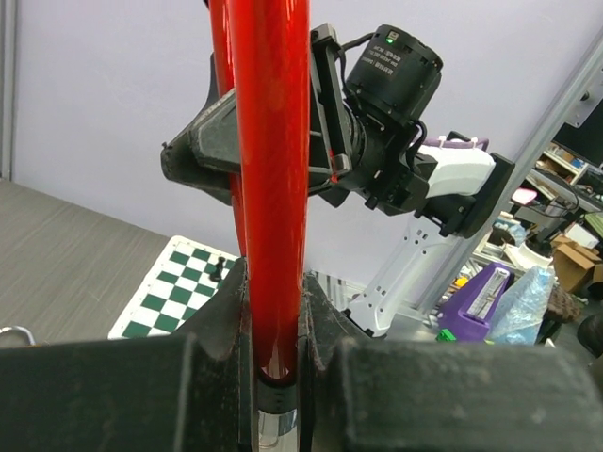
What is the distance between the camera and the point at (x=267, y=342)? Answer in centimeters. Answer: around 9 centimeters
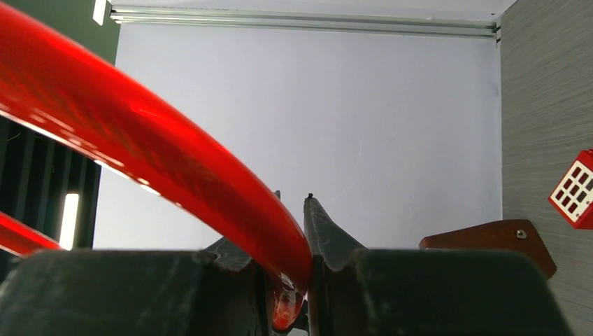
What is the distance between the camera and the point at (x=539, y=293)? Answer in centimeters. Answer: around 3 centimeters
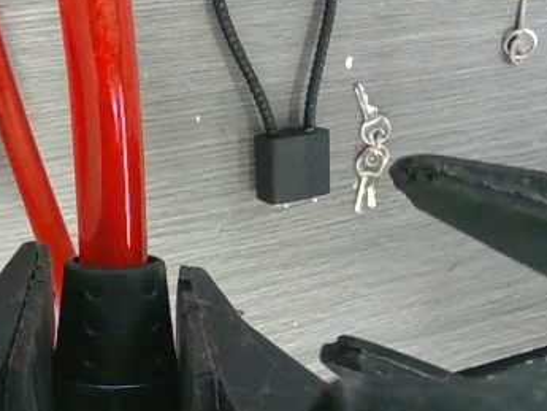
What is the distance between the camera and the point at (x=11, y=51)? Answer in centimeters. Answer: around 26 centimeters
